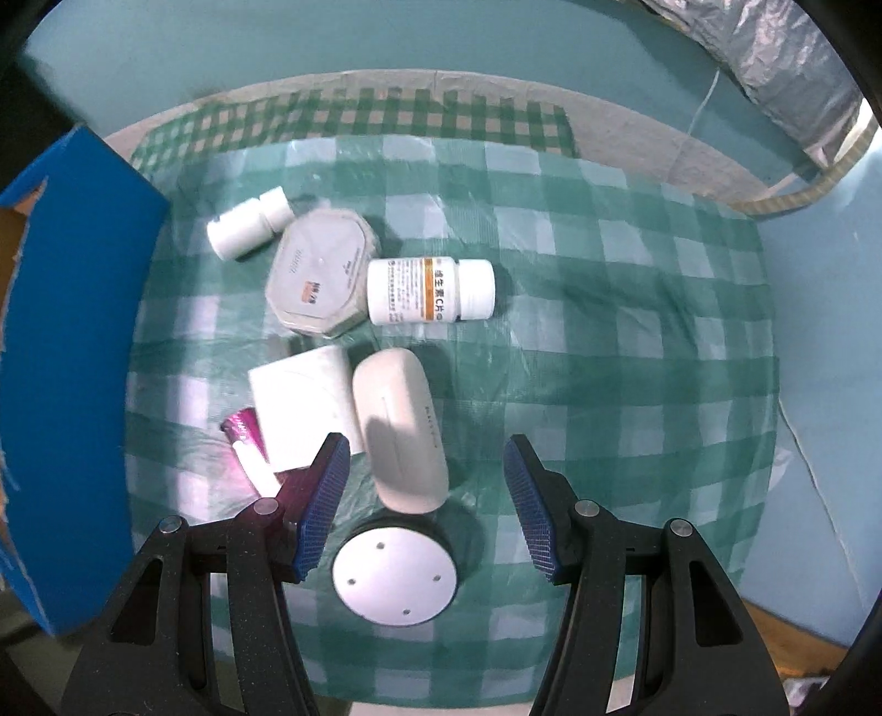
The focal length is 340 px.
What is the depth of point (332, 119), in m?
0.556
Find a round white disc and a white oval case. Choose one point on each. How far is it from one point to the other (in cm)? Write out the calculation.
Round white disc: pixel (394, 573), depth ~ 13.0 cm
White oval case: pixel (397, 434), depth ~ 13.5 cm
Difference across the image ~ 6.6 cm
Depth difference = 13.5 - 13.0 = 0.5 cm
Straight-line distance = sqrt(difference across the image**2 + depth difference**2) = sqrt(6.6**2 + 0.5**2) = 6.6 cm
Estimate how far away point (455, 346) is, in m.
0.173
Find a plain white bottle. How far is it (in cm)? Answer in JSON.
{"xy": [248, 222], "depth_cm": 15.7}
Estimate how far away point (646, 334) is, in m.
0.174
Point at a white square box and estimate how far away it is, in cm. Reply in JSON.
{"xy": [300, 407], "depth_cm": 14.2}
